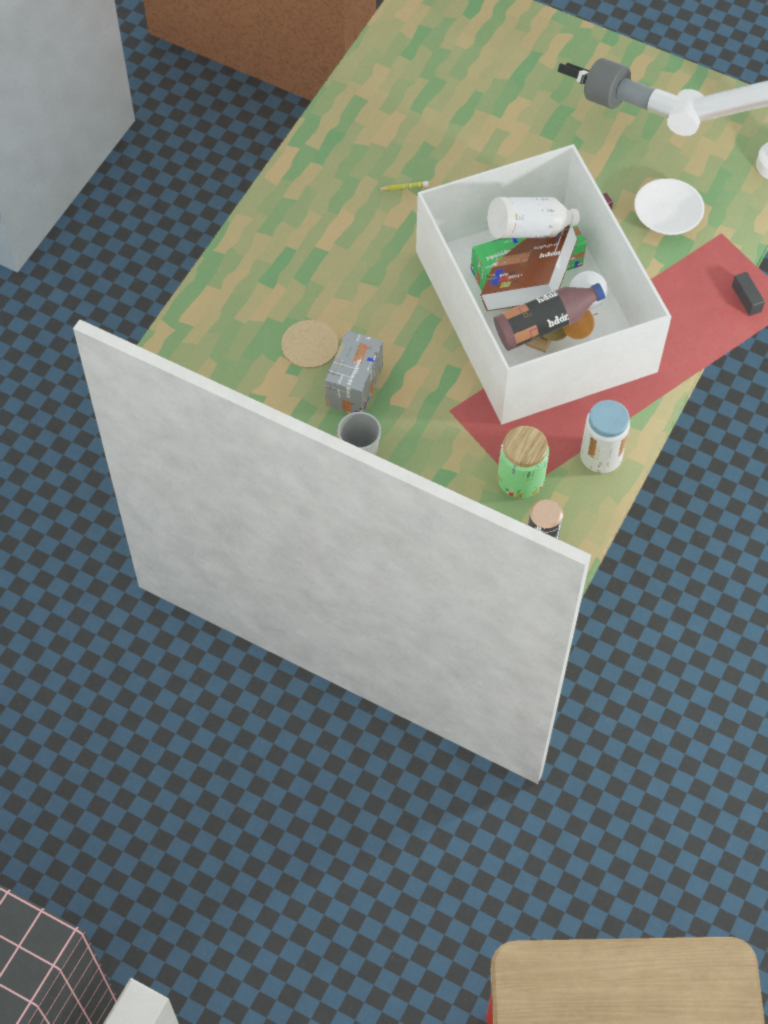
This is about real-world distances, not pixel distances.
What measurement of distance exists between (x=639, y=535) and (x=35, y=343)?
4.674 feet

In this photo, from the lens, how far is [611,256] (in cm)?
326.2

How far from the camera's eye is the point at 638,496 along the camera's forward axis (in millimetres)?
3971

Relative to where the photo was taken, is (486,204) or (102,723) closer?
(486,204)

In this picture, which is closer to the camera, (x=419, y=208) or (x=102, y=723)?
(x=419, y=208)

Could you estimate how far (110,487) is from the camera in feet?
13.047

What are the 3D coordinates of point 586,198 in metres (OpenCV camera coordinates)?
(0.363, -0.562, 3.288)

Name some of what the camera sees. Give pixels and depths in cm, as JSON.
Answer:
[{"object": "cup", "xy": [360, 431], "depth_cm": 312.9}, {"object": "jar", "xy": [523, 462], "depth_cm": 301.8}]

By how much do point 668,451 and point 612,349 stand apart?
0.953 m

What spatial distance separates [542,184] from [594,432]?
1.795 feet

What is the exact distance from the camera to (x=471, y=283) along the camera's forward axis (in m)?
3.330

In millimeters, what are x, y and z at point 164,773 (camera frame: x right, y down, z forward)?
(-438, 522, 3661)

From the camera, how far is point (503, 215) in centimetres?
317.5

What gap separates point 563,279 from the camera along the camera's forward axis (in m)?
3.335

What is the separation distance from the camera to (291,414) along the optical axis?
319.9 cm

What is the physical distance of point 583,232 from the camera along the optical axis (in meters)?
3.362

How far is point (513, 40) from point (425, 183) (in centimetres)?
40.7

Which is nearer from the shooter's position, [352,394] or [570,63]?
[352,394]
